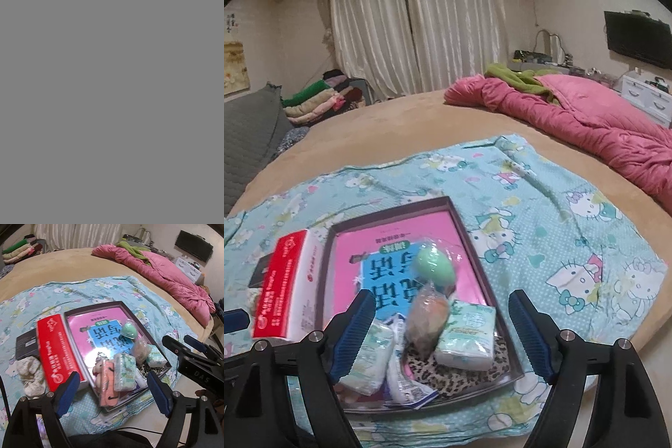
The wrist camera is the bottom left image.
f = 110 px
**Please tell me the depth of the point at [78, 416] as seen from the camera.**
Its depth is about 18cm.

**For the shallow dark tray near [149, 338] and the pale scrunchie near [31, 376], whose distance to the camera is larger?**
The shallow dark tray, I'd say.

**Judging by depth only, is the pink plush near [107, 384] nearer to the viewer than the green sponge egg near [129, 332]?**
yep

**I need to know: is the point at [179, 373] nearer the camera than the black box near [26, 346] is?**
nope

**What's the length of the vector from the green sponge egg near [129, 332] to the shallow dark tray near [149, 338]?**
Looks like 8cm.

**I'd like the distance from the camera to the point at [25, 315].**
The depth is 32cm.

